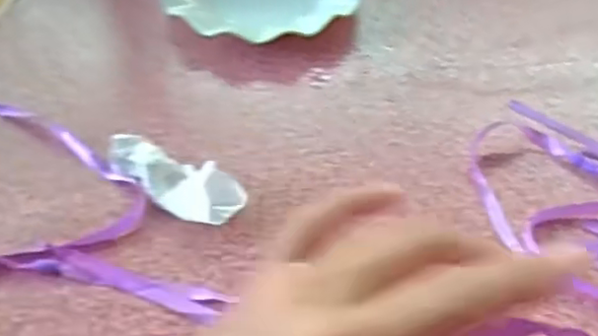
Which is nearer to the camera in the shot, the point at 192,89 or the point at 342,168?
the point at 342,168

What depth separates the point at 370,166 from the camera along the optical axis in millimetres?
483

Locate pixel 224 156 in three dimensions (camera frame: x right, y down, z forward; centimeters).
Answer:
(-5.5, -0.9, 49.0)

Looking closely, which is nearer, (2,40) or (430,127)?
(430,127)

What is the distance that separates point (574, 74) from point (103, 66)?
0.40 meters

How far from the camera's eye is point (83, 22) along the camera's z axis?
60.6 centimetres

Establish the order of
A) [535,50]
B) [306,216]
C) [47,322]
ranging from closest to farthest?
[306,216], [47,322], [535,50]

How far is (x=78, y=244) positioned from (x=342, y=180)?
18.3 centimetres

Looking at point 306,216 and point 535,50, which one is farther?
point 535,50

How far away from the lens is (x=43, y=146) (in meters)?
0.49

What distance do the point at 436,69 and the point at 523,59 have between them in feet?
0.26

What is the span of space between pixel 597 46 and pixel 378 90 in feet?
0.70

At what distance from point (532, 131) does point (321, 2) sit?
22.1 cm

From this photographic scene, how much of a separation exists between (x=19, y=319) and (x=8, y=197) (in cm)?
9.8

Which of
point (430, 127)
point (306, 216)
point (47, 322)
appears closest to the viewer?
point (306, 216)

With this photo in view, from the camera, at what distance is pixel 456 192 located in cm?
46.3

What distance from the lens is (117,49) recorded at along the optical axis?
0.58 m

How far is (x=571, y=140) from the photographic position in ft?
1.63

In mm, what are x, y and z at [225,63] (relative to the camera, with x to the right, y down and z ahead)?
(-62, -89, 556)

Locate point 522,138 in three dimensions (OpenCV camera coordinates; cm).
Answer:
(17.1, -2.3, 49.6)

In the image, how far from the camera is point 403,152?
49.4 cm

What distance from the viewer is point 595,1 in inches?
24.35

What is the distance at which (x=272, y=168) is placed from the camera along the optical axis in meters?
0.48
